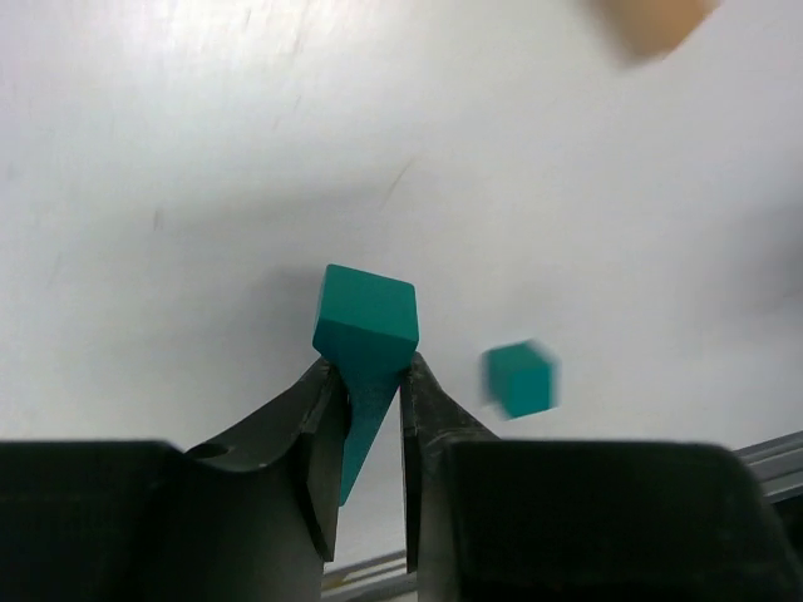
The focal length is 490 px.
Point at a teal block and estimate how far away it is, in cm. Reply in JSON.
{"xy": [520, 370], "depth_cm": 23.5}
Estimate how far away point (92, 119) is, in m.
0.175
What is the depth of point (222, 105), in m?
0.184
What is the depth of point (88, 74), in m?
0.170
